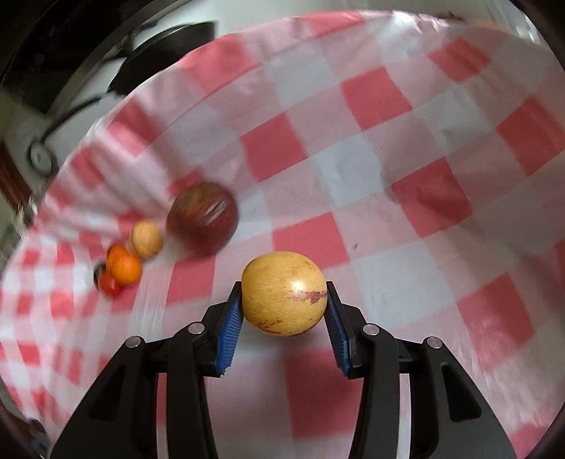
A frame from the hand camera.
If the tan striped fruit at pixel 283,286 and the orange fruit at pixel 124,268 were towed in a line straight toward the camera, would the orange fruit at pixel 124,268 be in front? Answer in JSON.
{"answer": "no"}
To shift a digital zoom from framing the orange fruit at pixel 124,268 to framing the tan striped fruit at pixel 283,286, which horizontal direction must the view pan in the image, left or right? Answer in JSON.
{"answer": "right"}
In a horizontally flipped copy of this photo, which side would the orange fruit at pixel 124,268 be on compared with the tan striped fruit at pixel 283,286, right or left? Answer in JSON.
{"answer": "right"}
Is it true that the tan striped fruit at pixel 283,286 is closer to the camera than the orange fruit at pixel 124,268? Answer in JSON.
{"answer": "yes"}
